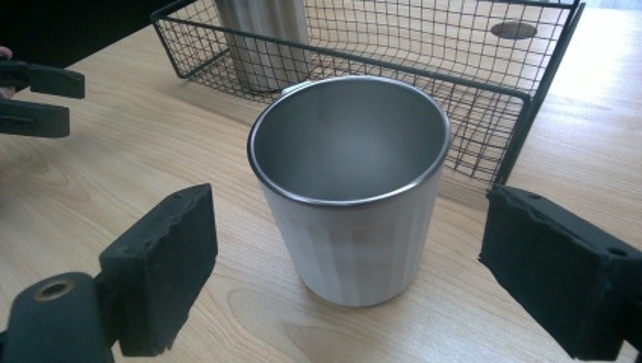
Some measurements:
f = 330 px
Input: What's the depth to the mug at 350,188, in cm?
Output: 21.7 cm from the camera.
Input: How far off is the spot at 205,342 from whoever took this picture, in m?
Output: Maybe 0.188 m.
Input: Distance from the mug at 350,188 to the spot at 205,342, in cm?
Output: Just about 12.7 cm.
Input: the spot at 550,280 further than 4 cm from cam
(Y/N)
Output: Y
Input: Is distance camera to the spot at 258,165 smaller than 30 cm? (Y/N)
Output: Y
